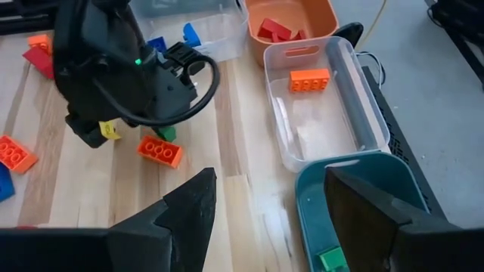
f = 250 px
the on-screen vertical direction for getting the green block at (331, 257) to the teal bin at (376, 166) is up
Keeping the gripper fixed, to line up with it the green block at (331, 257) would have to be pushed in this view to the left.
Looking at the gripper, you'd find the teal bin at (376, 166) off to the right in this shot.
